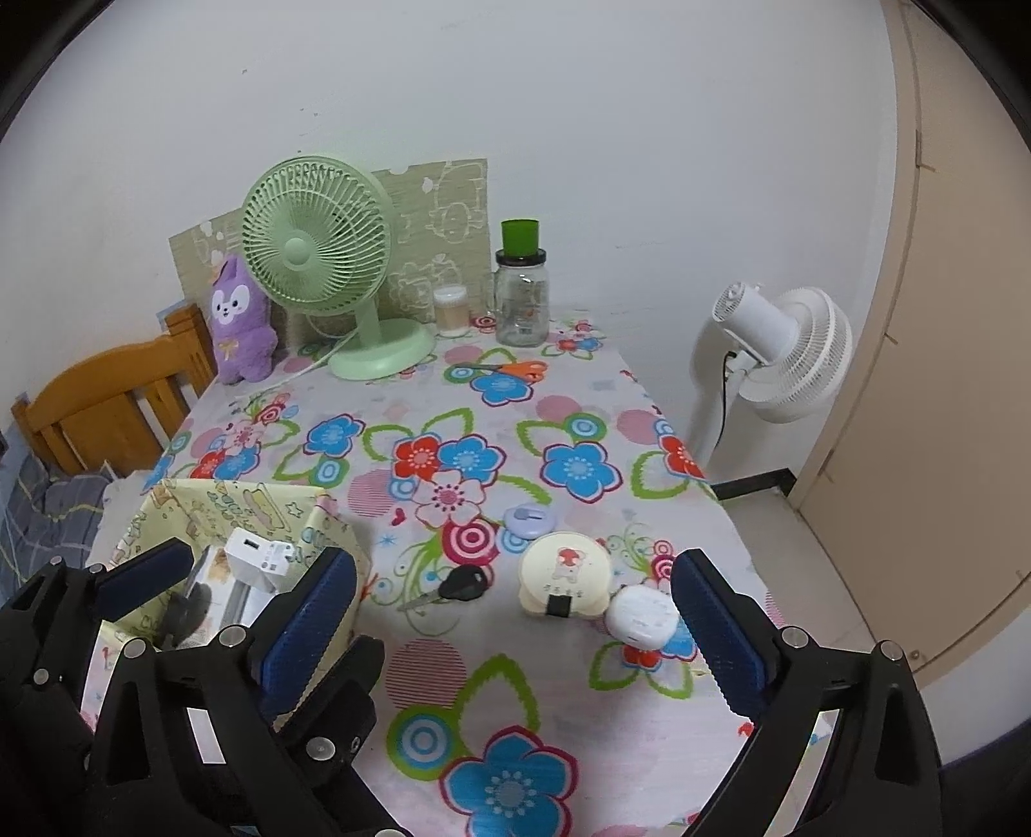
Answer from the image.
**Looking at the cream round case @ (566, 572), how wide is it?
Options: 7.4 centimetres | 4.2 centimetres**
7.4 centimetres

**distance the white round case @ (640, 618) and the black-headed key @ (461, 584)
Options: 7.9 centimetres | 43.3 centimetres | 13.9 centimetres | 24.5 centimetres**
13.9 centimetres

**Checking: how far is the lilac disc from my camera right now?
Options: 18.1 centimetres | 62.6 centimetres | 33.7 centimetres**
33.7 centimetres

